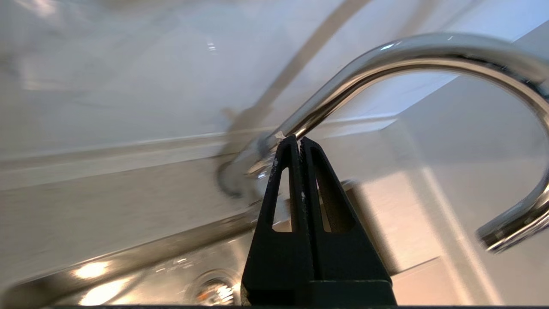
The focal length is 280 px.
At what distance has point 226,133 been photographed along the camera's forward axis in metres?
0.376

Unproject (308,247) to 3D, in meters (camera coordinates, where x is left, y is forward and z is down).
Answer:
(-0.010, 0.081, 0.026)

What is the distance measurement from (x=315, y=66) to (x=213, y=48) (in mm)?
132

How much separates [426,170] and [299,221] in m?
0.598

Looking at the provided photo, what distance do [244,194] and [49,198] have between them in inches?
8.45

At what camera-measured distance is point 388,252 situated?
520mm

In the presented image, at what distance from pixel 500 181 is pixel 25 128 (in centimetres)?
67.7

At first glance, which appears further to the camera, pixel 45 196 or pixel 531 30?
pixel 531 30

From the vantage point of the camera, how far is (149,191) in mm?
347

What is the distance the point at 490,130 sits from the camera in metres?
0.502

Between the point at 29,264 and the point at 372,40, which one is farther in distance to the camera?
the point at 372,40

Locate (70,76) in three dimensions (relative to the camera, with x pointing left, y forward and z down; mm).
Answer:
(147, 201, -60)

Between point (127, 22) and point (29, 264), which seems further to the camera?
point (29, 264)

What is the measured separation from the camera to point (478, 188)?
0.529m

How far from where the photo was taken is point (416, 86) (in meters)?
0.522

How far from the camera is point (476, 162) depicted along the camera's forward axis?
1.724 ft

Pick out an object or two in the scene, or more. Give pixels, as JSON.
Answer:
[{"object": "faucet", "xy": [386, 56]}]

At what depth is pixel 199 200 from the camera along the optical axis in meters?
0.368
